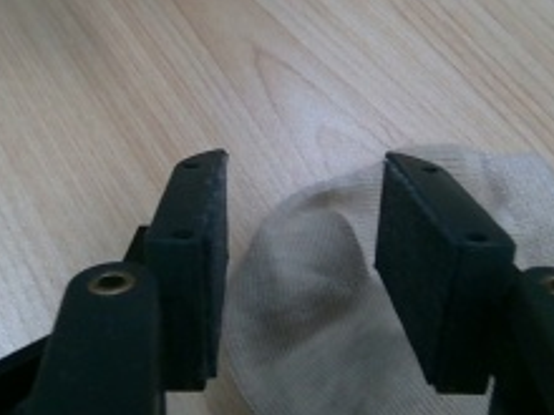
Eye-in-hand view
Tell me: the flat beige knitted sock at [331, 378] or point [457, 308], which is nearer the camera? It looks like point [457, 308] is nearer.
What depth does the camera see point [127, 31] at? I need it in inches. The camera is 6.0 in from point [127, 31].
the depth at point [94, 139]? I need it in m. The depth is 0.137 m.
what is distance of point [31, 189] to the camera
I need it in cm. 12.9 cm or so.
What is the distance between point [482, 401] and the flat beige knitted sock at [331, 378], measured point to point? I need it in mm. Straight line: 29 mm.
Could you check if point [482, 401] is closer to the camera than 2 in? Nope.
